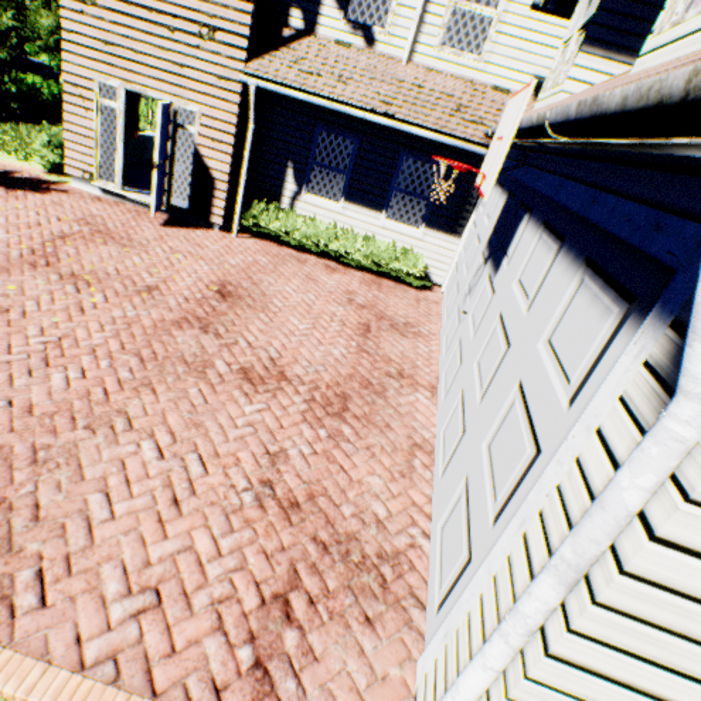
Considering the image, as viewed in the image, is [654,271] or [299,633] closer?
[654,271]

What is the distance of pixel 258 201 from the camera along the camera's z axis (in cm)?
1114

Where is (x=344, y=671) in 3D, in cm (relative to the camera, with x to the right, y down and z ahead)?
(-4, 214, 295)

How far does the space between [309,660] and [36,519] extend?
226 cm

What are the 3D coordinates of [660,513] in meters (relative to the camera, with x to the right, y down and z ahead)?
(0.94, 0.50, 1.41)

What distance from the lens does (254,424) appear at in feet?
16.1

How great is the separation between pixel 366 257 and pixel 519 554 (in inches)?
356

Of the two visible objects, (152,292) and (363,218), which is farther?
(363,218)

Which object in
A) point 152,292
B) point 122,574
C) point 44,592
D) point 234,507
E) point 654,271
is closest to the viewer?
point 654,271

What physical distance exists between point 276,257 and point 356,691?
28.4 ft

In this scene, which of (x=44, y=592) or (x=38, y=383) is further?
(x=38, y=383)

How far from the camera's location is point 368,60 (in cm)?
949

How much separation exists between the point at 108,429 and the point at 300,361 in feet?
9.02

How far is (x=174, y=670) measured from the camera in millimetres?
2671

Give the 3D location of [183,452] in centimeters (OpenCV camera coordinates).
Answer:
(-162, 99, 426)

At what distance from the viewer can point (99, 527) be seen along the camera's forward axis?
335cm

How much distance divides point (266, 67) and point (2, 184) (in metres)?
6.47

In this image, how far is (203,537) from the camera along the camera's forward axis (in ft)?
11.6

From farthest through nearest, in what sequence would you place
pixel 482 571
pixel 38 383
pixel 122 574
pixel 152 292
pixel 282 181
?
pixel 282 181, pixel 152 292, pixel 38 383, pixel 122 574, pixel 482 571

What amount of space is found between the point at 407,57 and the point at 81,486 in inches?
385

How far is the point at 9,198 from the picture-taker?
918 cm

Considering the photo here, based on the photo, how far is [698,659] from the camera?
5.14 ft

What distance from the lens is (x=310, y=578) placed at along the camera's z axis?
3.47 m
